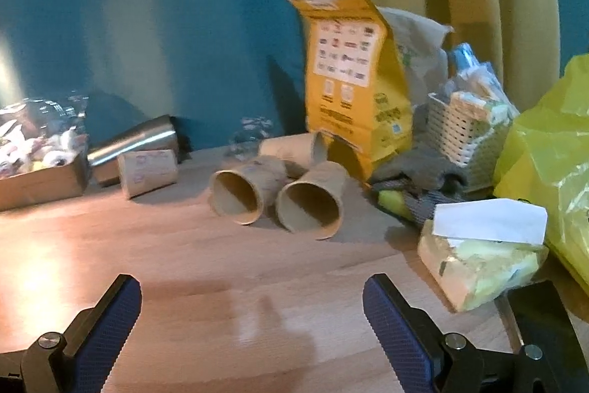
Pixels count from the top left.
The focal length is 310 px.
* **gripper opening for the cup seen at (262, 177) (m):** 0.104
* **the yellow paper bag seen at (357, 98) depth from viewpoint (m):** 0.366
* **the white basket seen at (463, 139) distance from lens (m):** 0.320
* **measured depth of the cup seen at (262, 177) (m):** 0.360
